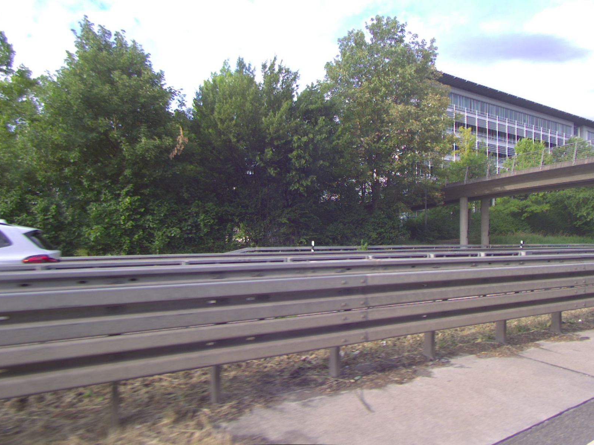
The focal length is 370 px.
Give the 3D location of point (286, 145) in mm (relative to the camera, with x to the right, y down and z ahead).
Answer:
(-573, -3895, 19171)

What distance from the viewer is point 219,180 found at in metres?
19.8

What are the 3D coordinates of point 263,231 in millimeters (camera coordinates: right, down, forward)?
(-1918, 510, 21074)

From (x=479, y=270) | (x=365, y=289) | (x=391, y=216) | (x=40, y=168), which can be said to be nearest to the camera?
(x=365, y=289)

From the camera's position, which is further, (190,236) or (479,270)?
(190,236)

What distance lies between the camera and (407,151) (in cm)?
2195

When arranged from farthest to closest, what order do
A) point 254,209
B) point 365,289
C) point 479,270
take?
point 254,209, point 479,270, point 365,289

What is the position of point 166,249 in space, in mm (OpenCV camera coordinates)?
(-6518, 1302, 18276)

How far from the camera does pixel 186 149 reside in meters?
17.5

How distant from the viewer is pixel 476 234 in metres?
34.8

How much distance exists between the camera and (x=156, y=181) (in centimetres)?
1878

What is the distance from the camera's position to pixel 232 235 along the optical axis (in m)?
20.1

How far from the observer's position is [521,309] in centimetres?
468

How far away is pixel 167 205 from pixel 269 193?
18.4ft

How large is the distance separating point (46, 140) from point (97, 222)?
400cm

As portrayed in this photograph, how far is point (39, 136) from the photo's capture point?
15.9 m

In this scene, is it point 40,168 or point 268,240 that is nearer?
point 40,168

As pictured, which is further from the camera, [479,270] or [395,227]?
[395,227]

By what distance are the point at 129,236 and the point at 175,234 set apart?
2164 mm

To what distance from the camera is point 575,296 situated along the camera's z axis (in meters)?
5.34

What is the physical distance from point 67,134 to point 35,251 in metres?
12.2

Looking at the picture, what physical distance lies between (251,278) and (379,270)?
143cm

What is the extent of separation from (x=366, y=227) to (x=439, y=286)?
20.7 meters
